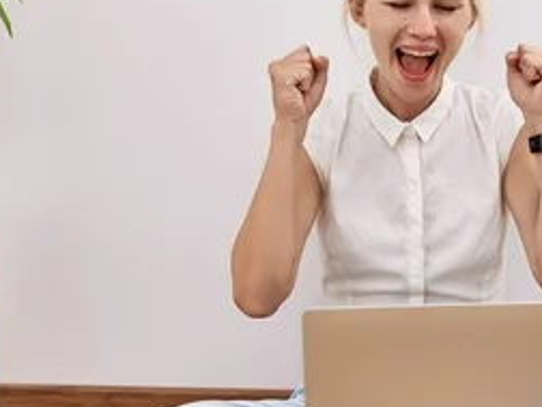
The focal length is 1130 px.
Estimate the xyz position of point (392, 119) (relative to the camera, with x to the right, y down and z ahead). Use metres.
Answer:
(0.18, -0.13, 1.70)

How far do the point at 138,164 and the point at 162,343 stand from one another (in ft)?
1.14

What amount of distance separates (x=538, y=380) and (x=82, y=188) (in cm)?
106

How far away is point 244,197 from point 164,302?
26 cm

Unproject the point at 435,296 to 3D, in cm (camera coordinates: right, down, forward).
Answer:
(25, 14, 168)

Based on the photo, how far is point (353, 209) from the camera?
1.69 metres

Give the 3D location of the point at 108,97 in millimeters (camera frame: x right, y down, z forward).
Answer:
(-296, -192, 2132)

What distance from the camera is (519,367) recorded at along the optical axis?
1400mm

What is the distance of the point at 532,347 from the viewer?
4.55ft

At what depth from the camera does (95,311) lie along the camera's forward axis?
7.25 feet

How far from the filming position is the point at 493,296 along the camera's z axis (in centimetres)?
170

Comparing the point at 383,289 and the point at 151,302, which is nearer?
the point at 383,289

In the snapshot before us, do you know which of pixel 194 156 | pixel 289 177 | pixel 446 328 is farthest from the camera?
pixel 194 156

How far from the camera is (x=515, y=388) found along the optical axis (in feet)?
4.64

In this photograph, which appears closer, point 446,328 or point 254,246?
point 446,328

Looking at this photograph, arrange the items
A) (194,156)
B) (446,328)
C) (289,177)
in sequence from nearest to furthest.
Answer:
(446,328) < (289,177) < (194,156)

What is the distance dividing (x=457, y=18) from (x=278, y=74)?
261 mm

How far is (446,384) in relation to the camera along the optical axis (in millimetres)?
1408

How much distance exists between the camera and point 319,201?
1723 millimetres

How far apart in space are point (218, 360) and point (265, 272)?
1.91 feet

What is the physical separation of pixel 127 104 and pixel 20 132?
21 centimetres

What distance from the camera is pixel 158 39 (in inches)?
82.8
